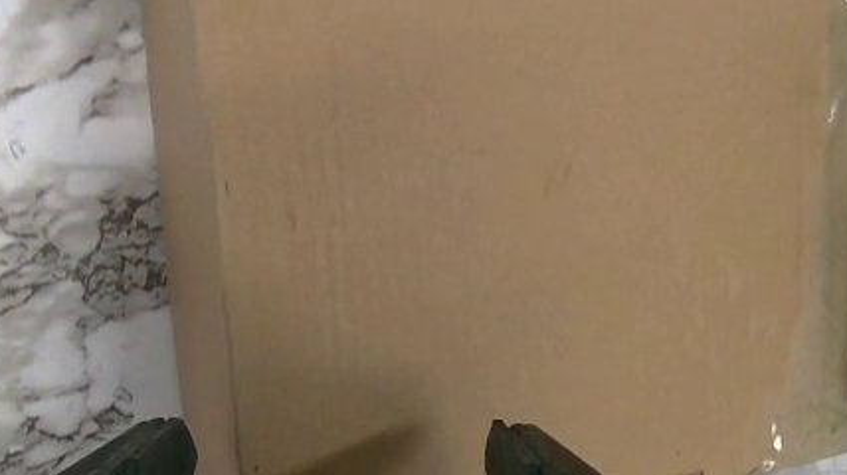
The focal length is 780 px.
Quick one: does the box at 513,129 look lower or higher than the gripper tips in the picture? The box at 513,129 is higher in the picture.
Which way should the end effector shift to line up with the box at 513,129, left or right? Right, judging by the image.
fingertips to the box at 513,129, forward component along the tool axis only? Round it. 6 cm ahead.
